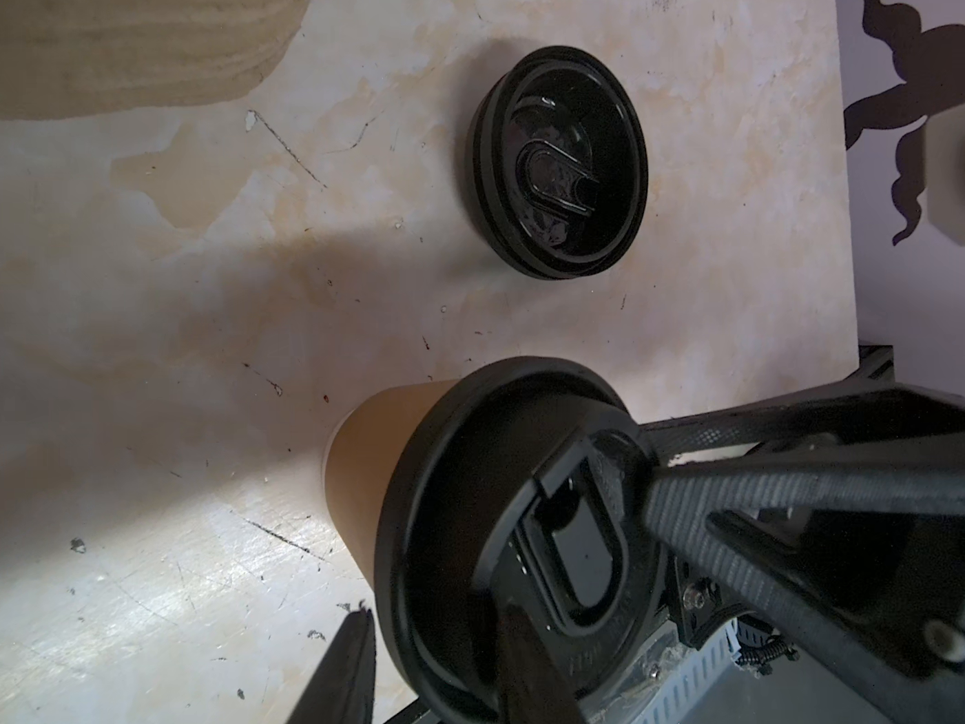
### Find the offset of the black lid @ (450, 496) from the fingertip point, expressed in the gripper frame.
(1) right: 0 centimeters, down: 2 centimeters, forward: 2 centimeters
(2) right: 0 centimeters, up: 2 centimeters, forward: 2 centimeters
(2) right: 0 centimeters, up: 2 centimeters, forward: 2 centimeters

